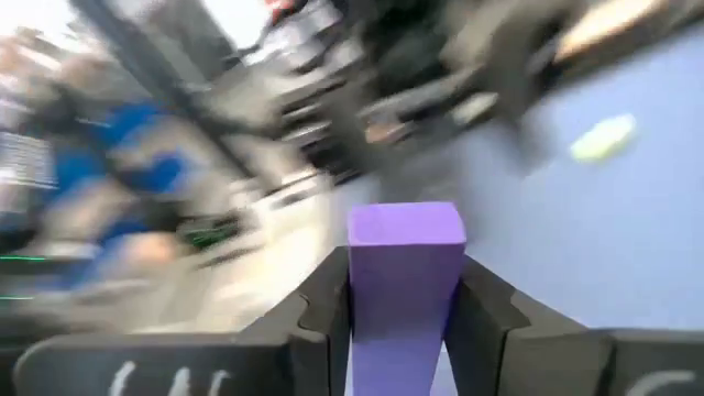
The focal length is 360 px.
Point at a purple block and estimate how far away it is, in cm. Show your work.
Location: (407, 238)
Opposite edges: (353, 299), (450, 299)
Size in pixels = 450 - 353 = 97 px
Actual size ≈ 2.2 cm
Distance from the camera = focal length · actual size / size in pixels = 360 · 2.2 / 97 = 8.2 cm
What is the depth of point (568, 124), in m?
0.47
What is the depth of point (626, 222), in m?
0.34
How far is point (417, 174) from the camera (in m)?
0.56
